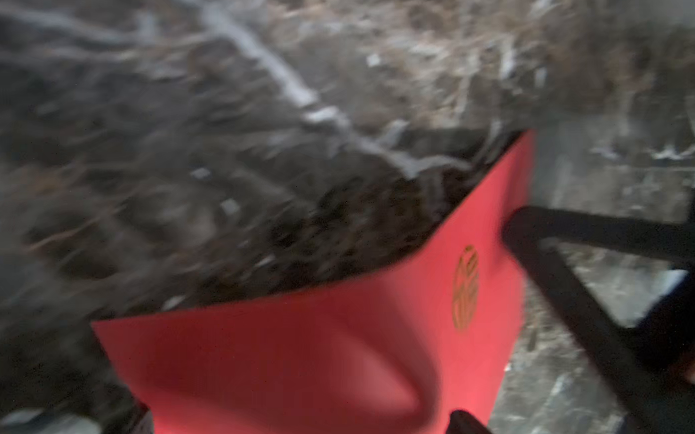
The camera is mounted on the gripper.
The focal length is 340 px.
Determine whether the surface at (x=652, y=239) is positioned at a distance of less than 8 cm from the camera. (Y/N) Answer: N
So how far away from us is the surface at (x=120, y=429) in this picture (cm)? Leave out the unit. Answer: 7.4
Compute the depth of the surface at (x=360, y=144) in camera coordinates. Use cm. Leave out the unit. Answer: 11.9
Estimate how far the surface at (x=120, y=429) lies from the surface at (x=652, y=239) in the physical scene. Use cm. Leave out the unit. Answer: 16.3
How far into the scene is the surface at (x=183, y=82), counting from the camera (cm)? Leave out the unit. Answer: 7.9
